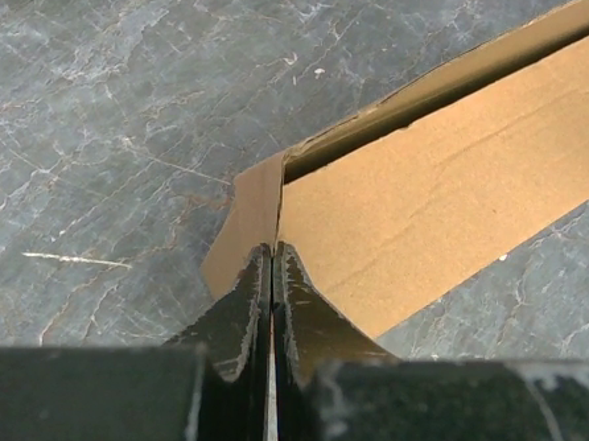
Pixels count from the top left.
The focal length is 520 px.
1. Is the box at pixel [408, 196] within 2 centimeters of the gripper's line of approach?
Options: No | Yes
No
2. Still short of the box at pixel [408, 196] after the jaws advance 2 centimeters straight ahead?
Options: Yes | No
Yes
